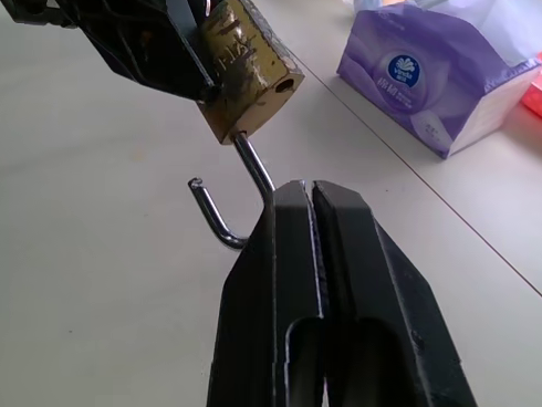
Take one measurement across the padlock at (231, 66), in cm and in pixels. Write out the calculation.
Real size ≈ 3.0 cm
Opposite edges: (201, 26), (270, 118)
Size in the image = √((270 - 201)² + (118 - 26)²) = 115 px
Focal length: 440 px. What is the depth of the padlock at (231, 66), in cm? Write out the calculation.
Depth = focal length × real size / size in the image = 440 × 3.0 / 115 = 11.5 cm
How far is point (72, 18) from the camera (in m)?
0.111
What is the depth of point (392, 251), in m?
0.071
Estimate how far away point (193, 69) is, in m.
0.106
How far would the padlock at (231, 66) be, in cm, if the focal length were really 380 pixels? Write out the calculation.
Depth = focal length × real size / size in the image = 380 × 3.0 / 115 = 9.9 cm
